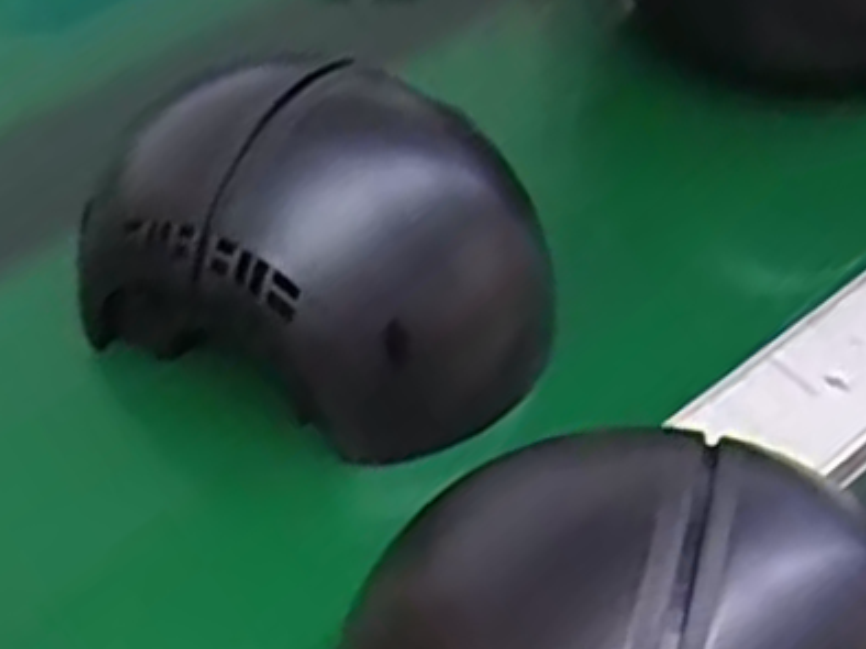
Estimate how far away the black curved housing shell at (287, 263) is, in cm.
36.5
